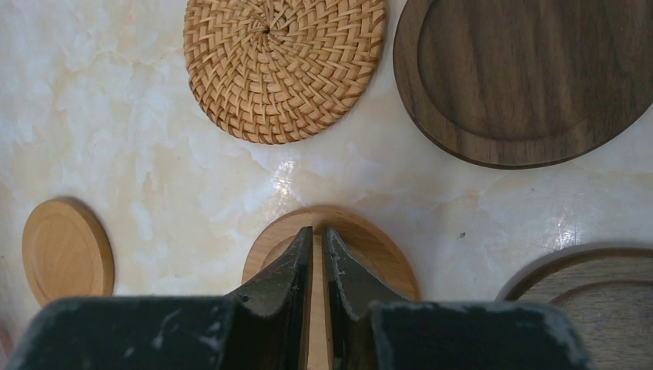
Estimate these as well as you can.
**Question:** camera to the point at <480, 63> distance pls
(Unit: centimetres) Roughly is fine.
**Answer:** About 12 cm.

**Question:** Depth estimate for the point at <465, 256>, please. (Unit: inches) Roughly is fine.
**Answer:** 5 in from the camera.

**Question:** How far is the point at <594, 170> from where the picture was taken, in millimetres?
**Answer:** Maybe 118 mm.

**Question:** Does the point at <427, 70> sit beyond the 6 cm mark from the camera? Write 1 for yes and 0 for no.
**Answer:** 1

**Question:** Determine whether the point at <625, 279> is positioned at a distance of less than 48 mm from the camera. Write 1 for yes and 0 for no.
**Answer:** 0

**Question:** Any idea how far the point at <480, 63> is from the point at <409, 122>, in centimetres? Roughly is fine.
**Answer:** I'd say 3 cm.

